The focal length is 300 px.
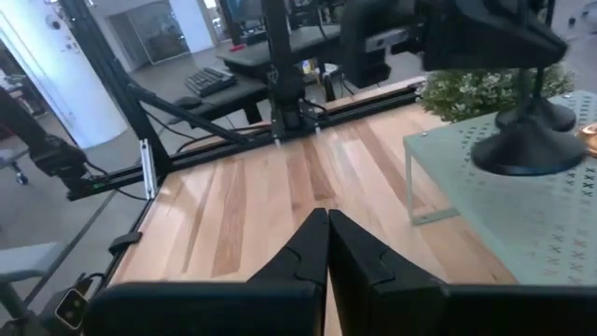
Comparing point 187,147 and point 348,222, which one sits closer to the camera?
point 348,222

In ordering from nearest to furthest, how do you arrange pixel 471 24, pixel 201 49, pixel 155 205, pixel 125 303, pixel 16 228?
pixel 125 303, pixel 471 24, pixel 155 205, pixel 16 228, pixel 201 49

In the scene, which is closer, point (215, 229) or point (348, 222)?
point (348, 222)

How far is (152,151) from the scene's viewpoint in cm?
74.3

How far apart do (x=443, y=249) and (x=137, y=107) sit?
0.682m

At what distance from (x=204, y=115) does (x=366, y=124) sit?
0.514 meters

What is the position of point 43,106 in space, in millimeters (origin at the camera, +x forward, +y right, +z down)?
(3399, -2898, -716)

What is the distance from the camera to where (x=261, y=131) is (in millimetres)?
806

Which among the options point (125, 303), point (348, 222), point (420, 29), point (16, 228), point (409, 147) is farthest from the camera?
point (16, 228)

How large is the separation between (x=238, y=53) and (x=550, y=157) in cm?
122.0

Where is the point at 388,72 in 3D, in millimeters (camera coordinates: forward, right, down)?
(227, 67, -73)

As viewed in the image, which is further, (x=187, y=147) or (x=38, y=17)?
(x=38, y=17)

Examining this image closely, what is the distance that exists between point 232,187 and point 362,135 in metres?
0.307

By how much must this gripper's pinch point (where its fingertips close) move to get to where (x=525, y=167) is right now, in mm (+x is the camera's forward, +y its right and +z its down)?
(98, 146, -20)

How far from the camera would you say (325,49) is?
1087mm

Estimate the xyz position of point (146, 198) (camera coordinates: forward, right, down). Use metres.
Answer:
(0.689, -0.347, 0.065)

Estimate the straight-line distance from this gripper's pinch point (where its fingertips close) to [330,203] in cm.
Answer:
40.8

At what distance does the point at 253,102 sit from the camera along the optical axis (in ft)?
3.355

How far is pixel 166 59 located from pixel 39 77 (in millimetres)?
1734

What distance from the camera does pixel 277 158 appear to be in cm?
69.2

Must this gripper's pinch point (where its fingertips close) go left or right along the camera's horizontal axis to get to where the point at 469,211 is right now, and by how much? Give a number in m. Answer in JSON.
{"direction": "right", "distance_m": 0.127}

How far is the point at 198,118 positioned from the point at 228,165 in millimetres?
137

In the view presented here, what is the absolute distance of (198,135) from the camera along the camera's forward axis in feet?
2.850

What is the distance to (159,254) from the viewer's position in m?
0.513

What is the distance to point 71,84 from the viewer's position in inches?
130.99

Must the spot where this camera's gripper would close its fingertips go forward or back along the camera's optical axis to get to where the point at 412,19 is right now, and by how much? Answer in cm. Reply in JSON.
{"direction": "forward", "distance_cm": 10.0}

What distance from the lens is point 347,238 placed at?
0.080 metres
